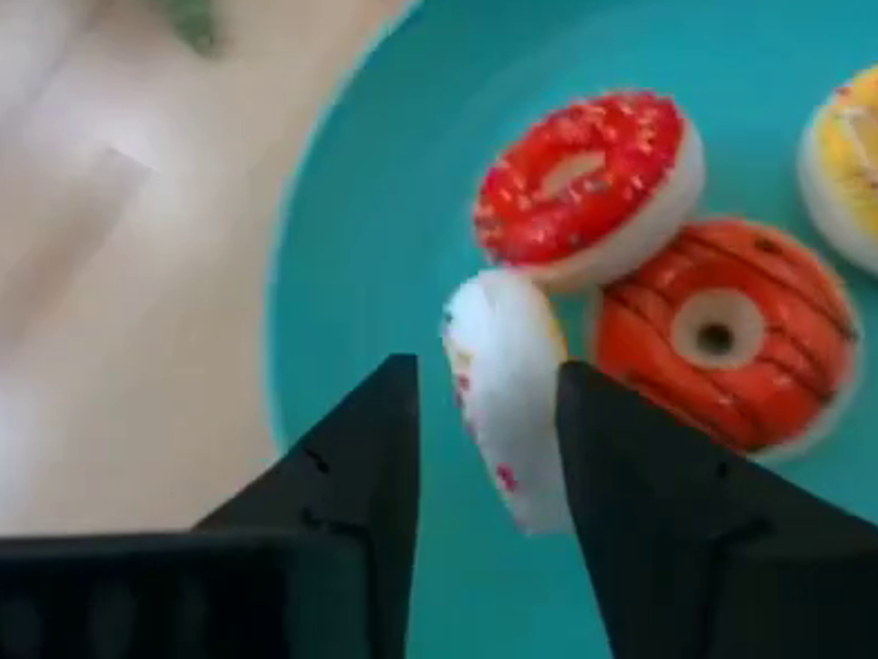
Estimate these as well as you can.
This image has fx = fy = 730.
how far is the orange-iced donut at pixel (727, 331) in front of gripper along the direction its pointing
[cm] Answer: about 2.7 cm
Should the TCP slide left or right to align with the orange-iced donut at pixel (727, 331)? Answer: right
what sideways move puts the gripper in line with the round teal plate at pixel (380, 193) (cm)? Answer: 2.2 cm to the left
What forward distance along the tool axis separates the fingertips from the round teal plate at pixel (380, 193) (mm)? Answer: about 74 mm
